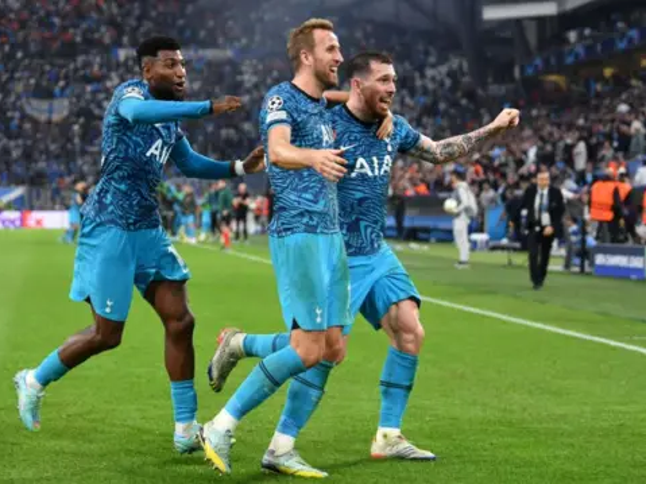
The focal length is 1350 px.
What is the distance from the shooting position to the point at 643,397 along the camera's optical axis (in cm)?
1028

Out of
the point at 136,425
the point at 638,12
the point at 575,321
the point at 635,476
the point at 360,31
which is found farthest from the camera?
the point at 360,31

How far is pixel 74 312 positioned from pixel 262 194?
40331mm

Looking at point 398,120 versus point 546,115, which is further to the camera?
point 546,115

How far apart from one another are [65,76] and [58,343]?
5740 cm

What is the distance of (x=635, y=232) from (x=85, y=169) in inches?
1519

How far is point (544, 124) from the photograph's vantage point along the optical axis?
5696 centimetres

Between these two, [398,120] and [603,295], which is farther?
[603,295]

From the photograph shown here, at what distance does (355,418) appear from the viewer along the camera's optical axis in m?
9.26

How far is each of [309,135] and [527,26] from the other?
205 ft

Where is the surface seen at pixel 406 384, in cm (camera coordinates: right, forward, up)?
(49, 788, -84)

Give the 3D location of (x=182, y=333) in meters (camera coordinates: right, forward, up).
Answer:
(-0.83, 7.99, -0.54)

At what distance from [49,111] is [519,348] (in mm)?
56475

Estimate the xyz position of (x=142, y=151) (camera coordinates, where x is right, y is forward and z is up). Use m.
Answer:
(-1.05, 7.87, 0.53)

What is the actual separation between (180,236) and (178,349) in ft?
134

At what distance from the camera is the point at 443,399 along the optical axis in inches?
402

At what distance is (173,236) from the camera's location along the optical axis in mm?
50374

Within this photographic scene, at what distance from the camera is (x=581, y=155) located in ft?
144

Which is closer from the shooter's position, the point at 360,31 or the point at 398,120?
the point at 398,120

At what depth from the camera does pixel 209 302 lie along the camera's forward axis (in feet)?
65.9

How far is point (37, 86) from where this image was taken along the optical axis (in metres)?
68.7

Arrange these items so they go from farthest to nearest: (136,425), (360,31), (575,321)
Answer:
1. (360,31)
2. (575,321)
3. (136,425)

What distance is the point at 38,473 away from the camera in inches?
286
